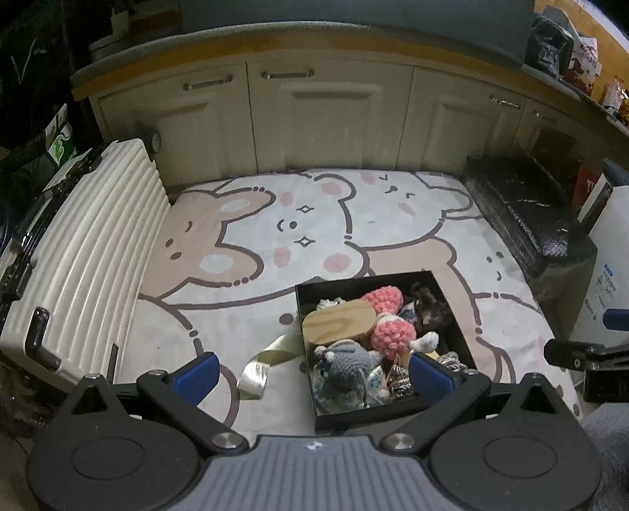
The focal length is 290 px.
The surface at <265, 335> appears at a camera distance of thirty-nine centimetres.
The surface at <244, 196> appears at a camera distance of fifty-eight centimetres.
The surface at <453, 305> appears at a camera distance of forty-two centimetres.
